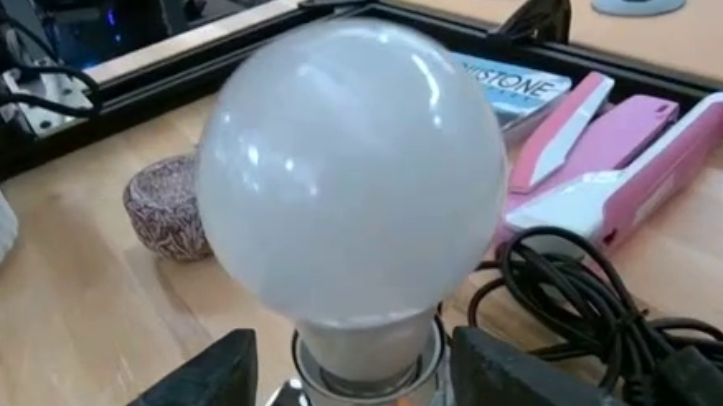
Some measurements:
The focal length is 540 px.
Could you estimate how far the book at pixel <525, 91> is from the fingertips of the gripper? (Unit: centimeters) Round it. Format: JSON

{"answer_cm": 29}

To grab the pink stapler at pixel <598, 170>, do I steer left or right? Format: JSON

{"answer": "right"}

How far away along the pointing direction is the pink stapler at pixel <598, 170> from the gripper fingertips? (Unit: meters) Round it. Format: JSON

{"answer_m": 0.15}

